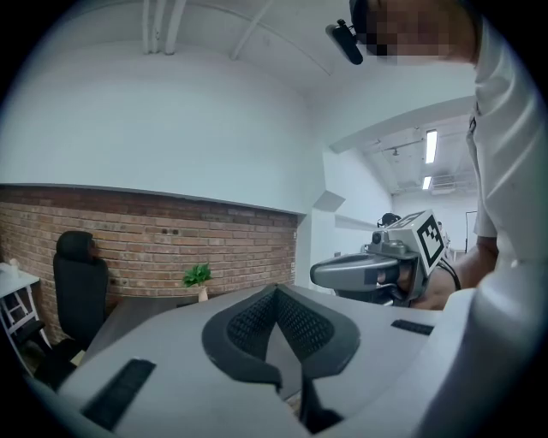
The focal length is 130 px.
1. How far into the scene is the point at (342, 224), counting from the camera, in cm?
183.6 centimetres from the camera.
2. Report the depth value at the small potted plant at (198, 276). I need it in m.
The depth is 0.601 metres.
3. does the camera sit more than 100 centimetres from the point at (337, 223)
yes
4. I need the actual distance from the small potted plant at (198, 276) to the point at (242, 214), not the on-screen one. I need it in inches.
Roughly 22.6 inches in a straight line.
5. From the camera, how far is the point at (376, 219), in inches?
Somewhere near 104.7 inches.
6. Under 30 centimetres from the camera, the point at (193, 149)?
no
